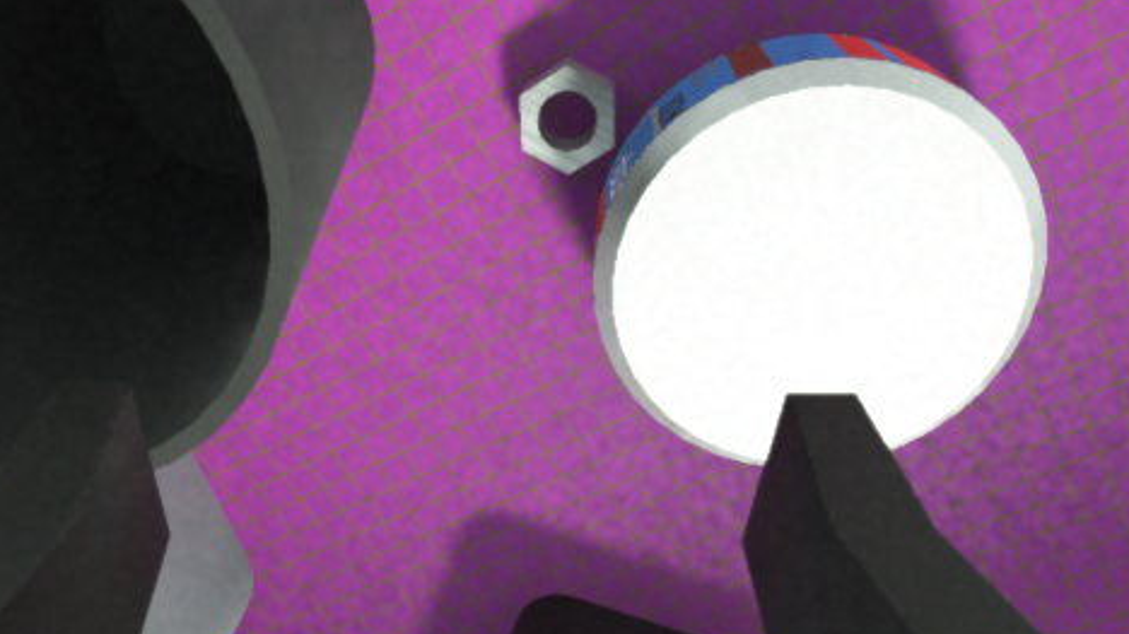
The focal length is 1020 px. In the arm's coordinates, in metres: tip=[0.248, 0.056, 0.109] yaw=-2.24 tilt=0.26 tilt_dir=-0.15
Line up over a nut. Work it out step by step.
Nut: pixel (556, 145)
Spot straight below the gripper: (539, 155)
Offset right in the image ≈ 0.004 m
Offset up in the image ≈ 0.005 m
Image right, in the arm's axes = (cos(yaw), sin(yaw)) = (cos(-2.24), sin(-2.24)) = (-0.620, -0.784)
Image up, in the arm's axes = (-sin(yaw), cos(yaw)) = (0.784, -0.620)
Move = offset right × image right + offset up × image up = 0.004 × (-0.620, -0.784) + 0.005 × (0.784, -0.620) = (0.001, -0.006) m
Goal = tip + move = (0.248, 0.056) + (0.001, -0.006) = (0.249, 0.050) m
Length of the move = √(0.001² + (-0.006)²) = 0.006 m
Lined up before the move (within 0.02 m)? 0.006 < 0.02, so yes
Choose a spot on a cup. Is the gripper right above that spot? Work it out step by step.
Cup: pixel (20, 189)
Spot straight below the gripper: (539, 155)
Offset right in the image ≈ -0.094 m
Offset up in the image ≈ 0.002 m
Image right, in the arm's axes = (cos(yaw), sin(yaw)) = (cos(-2.24), sin(-2.24)) = (-0.620, -0.784)
Image up, in the arm's axes = (-sin(yaw), cos(yaw)) = (0.784, -0.620)
Move = offset right × image right + offset up × image up = -0.094 × (-0.620, -0.784) + 0.002 × (0.784, -0.620) = (0.060, 0.072) m
Goal = tip + move = (0.248, 0.056) + (0.060, 0.072) = (0.308, 0.128) m
Length of the move = √(0.060² + 0.072²) = 0.094 m
Lined up (within 0.02 m)? 0.094 ≥ 0.02, so no
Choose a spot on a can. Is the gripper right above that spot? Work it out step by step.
Can: pixel (814, 242)
Spot straight below the gripper: (539, 155)
Offset right in the image ≈ 0.054 m
Offset up in the image ≈ -0.004 m
Image right, in the arm's axes = (cos(yaw), sin(yaw)) = (cos(-2.24), sin(-2.24)) = (-0.620, -0.784)
Image up, in the arm's axes = (-sin(yaw), cos(yaw)) = (0.784, -0.620)
Move = offset right × image right + offset up × image up = 0.054 × (-0.620, -0.784) + (-0.004) × (0.784, -0.620) = (-0.037, -0.040) m
Goal = tip + move = (0.248, 0.056) + (-0.037, -0.040) = (0.211, 0.016) m
Length of the move = √((-0.037)² + (-0.040)²) = 0.054 m
Lined up (within 0.02 m)? 0.054 ≥ 0.02, so no
